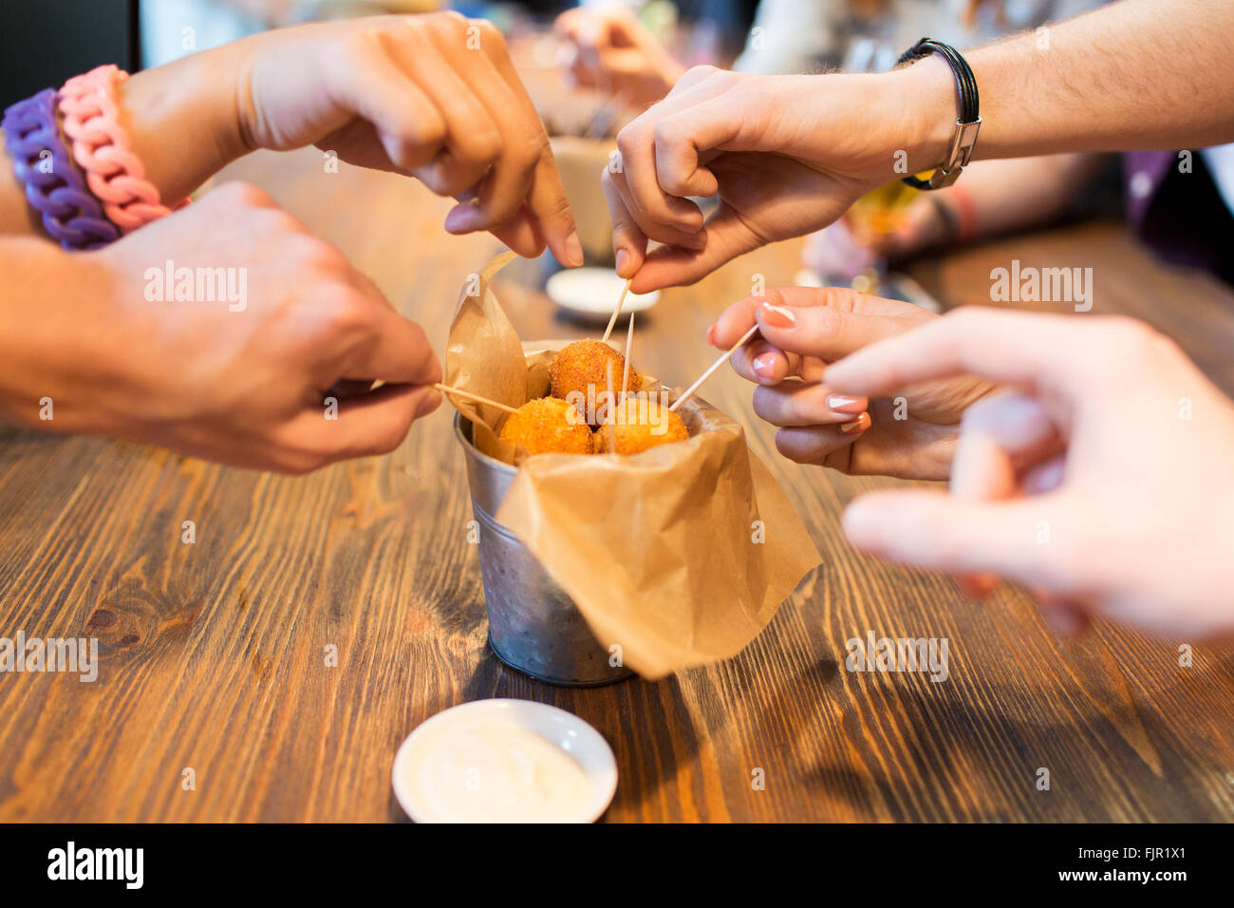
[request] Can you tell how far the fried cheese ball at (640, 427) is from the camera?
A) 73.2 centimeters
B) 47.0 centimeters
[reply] B) 47.0 centimeters
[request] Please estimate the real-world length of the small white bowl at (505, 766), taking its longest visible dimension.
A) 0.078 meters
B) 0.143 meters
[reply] A) 0.078 meters
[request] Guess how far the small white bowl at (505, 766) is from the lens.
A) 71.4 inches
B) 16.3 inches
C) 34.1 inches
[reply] B) 16.3 inches
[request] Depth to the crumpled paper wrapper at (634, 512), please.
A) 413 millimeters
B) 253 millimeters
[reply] A) 413 millimeters
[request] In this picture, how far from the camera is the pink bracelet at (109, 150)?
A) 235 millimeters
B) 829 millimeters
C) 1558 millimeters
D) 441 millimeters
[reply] D) 441 millimeters
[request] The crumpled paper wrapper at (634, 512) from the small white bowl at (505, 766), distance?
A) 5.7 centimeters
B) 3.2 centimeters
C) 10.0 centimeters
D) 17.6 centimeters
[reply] C) 10.0 centimeters
